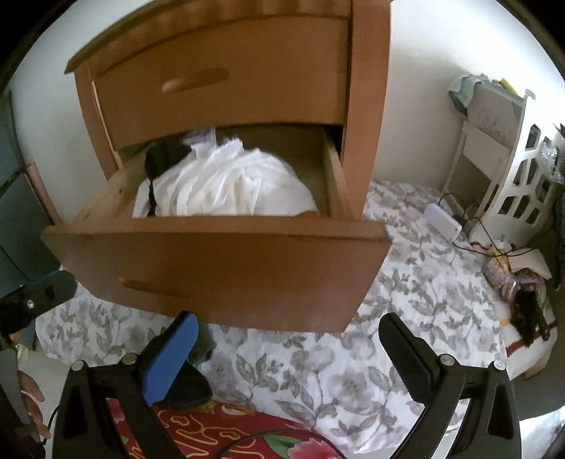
- Taking depth into account, what's the distance between point (409, 237) and point (291, 405)?
- My estimate is 44.5 cm.
- Between point (291, 405) and point (271, 431), which is at greater depth?
- The more distant is point (291, 405).
- For this image, determine the depth of point (291, 160).
- Roughly 37.2 cm from the viewpoint.
- What's the range from the camera to point (424, 272)?
- About 40.2 cm.
